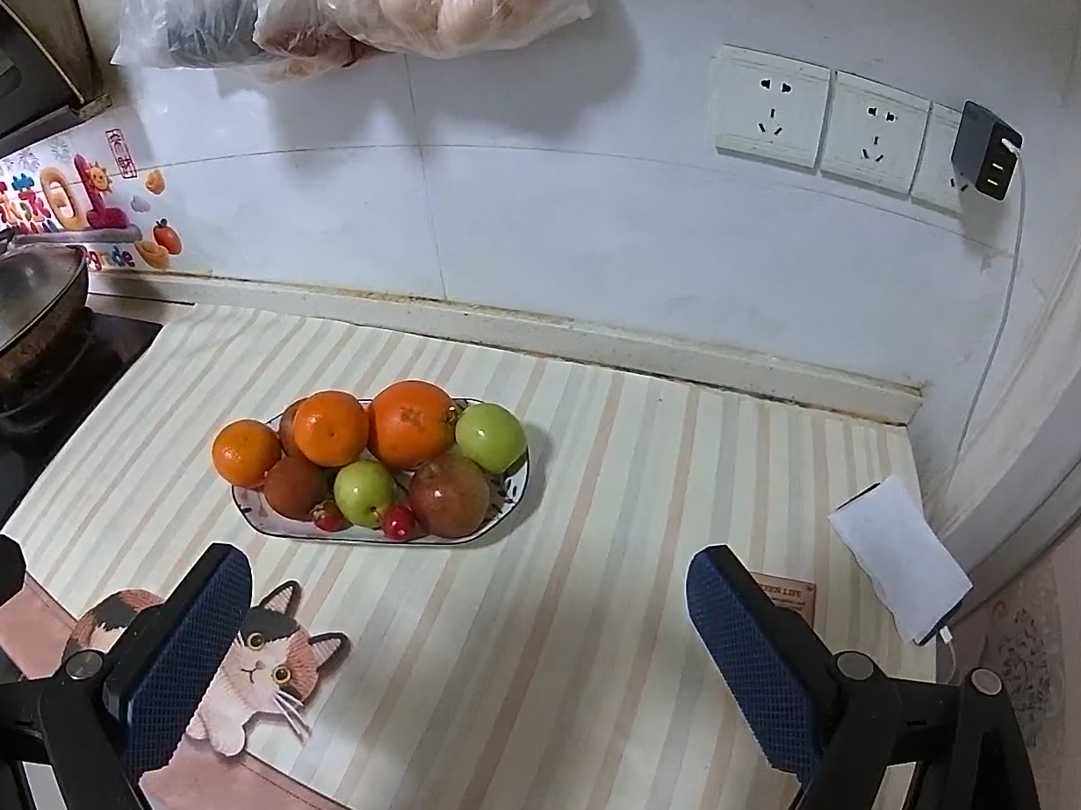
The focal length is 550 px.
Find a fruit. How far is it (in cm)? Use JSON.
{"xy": [384, 457], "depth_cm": 45.9}
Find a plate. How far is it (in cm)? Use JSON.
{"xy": [260, 513], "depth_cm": 46.0}
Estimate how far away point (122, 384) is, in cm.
64.5
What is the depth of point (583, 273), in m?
0.52
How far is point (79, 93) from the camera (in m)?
0.44
